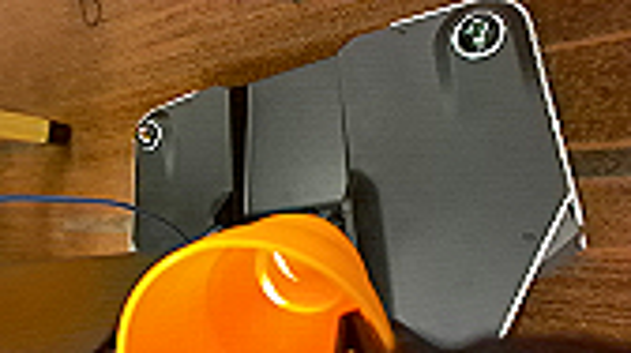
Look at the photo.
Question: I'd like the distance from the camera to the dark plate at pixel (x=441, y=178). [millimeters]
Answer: 394

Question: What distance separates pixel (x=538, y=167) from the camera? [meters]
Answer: 0.354

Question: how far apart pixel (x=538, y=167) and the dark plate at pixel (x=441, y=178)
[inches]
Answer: 3.8

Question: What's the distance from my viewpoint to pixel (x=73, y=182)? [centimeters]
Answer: 105.8

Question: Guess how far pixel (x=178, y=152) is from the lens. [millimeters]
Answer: 593

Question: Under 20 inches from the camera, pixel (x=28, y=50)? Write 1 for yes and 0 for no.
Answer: 0

